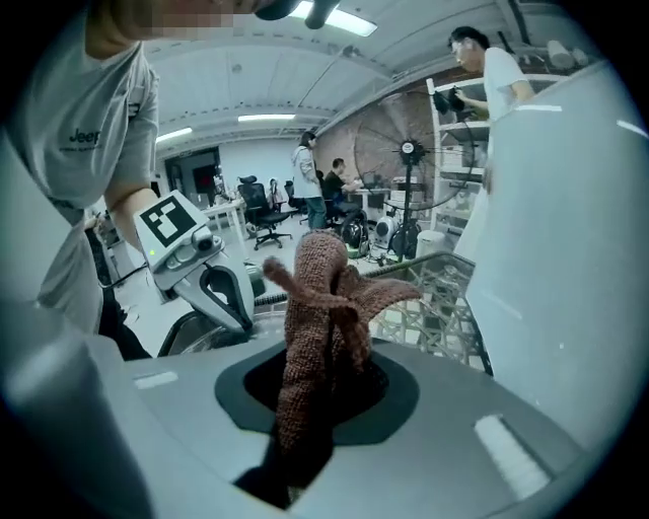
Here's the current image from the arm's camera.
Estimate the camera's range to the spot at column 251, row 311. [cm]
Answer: Its depth is about 18.4 cm.
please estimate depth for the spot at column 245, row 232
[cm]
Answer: It's 275.9 cm away.
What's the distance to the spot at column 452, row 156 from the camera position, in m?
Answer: Around 1.010 m.
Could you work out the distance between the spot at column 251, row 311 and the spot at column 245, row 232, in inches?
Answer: Estimated: 117.4 in.
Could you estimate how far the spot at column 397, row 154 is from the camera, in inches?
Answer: The depth is 34.1 in.
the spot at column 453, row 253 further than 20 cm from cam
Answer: Yes
